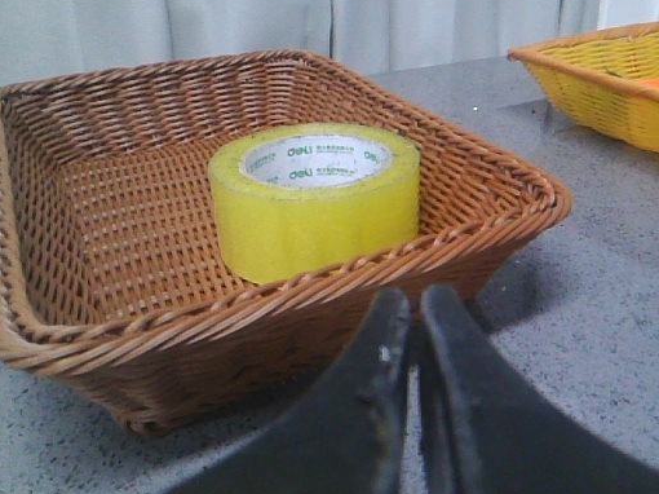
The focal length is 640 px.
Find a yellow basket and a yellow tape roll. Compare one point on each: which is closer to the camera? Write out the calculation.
Yellow basket: at (587, 73), depth: about 49.5 cm
Yellow tape roll: at (309, 195), depth: about 29.3 cm
Depths: 29.3 < 49.5
Answer: yellow tape roll
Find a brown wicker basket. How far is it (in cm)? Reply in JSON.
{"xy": [110, 327], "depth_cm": 20.0}
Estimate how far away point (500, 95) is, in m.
0.667
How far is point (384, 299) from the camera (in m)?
0.105
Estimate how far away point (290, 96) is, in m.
0.524
